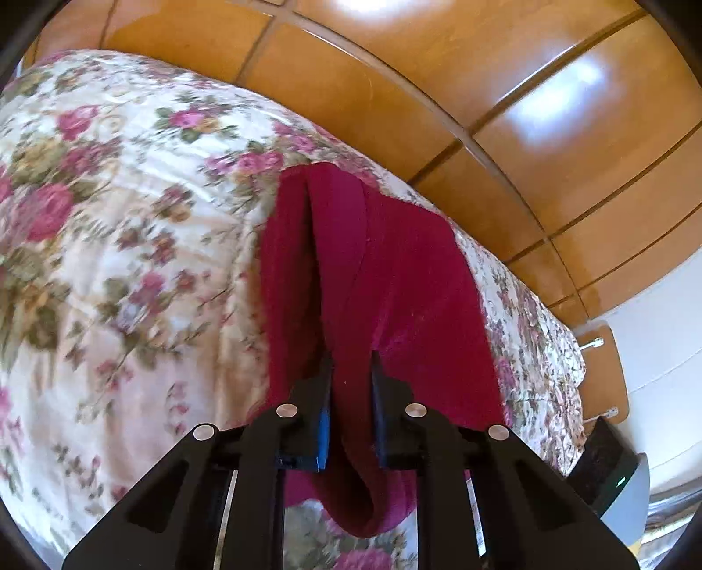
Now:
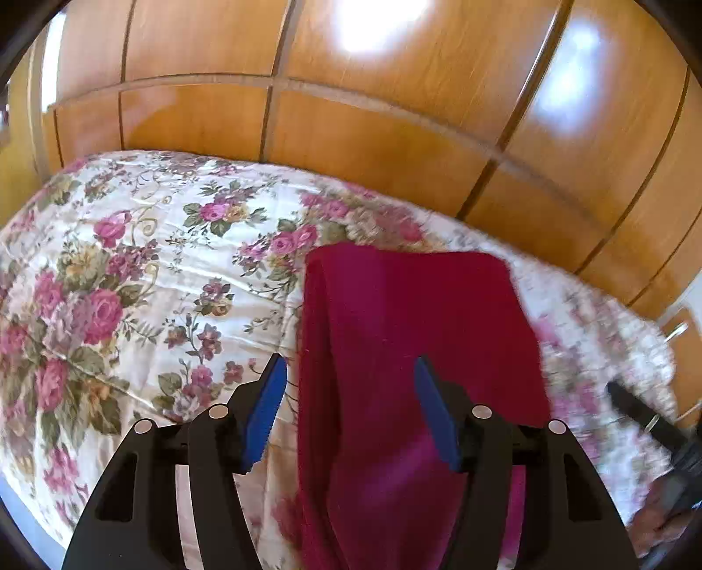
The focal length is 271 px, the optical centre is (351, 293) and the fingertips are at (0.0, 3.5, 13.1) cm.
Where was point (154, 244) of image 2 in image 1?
[118, 141]
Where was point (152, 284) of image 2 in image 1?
[109, 182]
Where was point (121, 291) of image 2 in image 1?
[74, 186]
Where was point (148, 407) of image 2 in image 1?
[90, 316]
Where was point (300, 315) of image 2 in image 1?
[260, 234]
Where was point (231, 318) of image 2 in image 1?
[188, 226]
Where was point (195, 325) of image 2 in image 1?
[150, 228]
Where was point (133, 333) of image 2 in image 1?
[81, 232]
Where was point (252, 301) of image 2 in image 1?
[212, 213]
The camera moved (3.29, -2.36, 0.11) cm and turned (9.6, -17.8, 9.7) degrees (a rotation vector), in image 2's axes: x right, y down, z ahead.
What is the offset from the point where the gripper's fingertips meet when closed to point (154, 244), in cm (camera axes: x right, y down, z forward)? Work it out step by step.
Match in image 1: (118, 141)
Lens distortion: too large to triangulate
Depth ≈ 23.1 cm
Right of the camera ≈ -21.1 cm
Down from the camera ≈ -5.3 cm
From the fingertips = (right, down, depth) − fingertips = (-21.1, -5.3, 23.1) − (0.0, 3.5, 13.1) = (-21.1, -8.8, 10.0) cm
Between the fingers? no
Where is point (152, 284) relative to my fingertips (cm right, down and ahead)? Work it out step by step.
Match in image 1: (109, 182)
Lens distortion: too large to triangulate
Depth ≈ 20.5 cm
Right of the camera ≈ -18.7 cm
Down from the camera ≈ -0.8 cm
From the fingertips = (right, down, depth) − fingertips = (-18.7, -0.8, 20.5) − (0.0, 3.5, 13.1) = (-18.7, -4.3, 7.4) cm
Between the fingers? no
